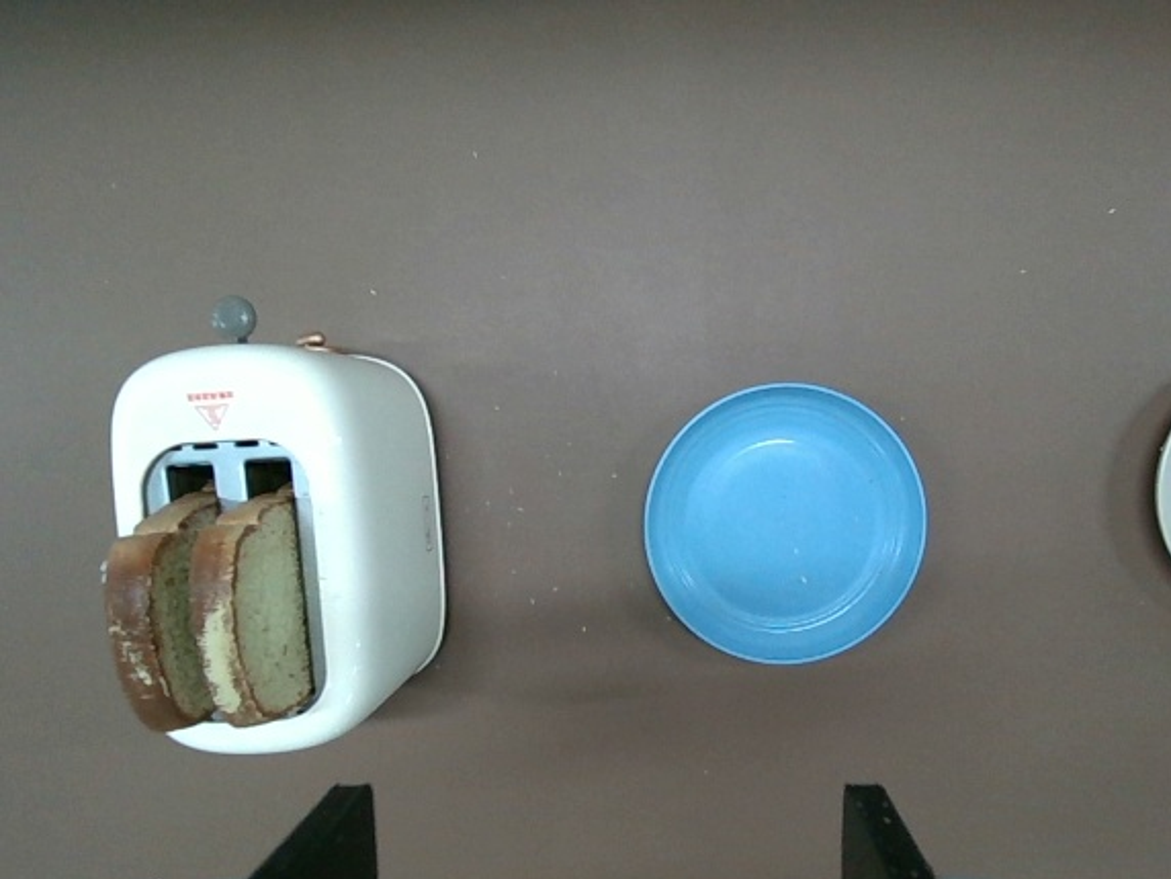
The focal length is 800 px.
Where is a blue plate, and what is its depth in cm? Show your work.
Location: (785, 503)
Edges: (645, 523), (926, 523)
Size in pixels = 926 - 645 = 281 px
Actual size ≈ 19.8 cm
Depth = focal length * actual size / size in pixels = 800 * 19.8 / 281 = 56.4 cm
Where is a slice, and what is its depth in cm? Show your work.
Location: (148, 568)
Edges: (157, 730), (162, 509)
Size in pixels = sqrt((162 - 157)^2 + (730 - 509)^2) = 221 px
Actual size ≈ 10.6 cm
Depth = focal length * actual size / size in pixels = 800 * 10.6 / 221 = 38.4 cm
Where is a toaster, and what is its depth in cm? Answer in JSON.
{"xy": [242, 419], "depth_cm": 41.2}
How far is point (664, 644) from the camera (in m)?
0.589
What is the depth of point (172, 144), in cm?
55.2
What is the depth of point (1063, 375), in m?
0.572
